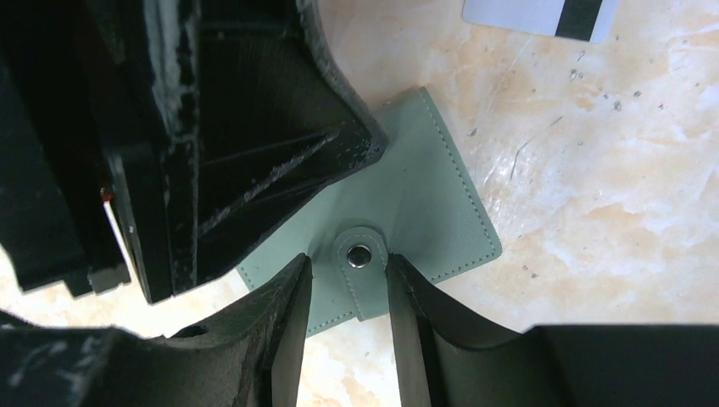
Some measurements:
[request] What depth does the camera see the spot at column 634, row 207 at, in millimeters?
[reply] About 149 mm.
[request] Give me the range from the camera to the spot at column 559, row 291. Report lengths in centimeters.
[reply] About 16.2 cm.
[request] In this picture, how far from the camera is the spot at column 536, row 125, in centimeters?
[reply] About 14.7 cm.
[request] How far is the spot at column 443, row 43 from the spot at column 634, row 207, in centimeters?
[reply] About 10.3 cm.
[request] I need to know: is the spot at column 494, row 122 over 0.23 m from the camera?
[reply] No.
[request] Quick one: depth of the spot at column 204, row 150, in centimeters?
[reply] About 6.9 cm.
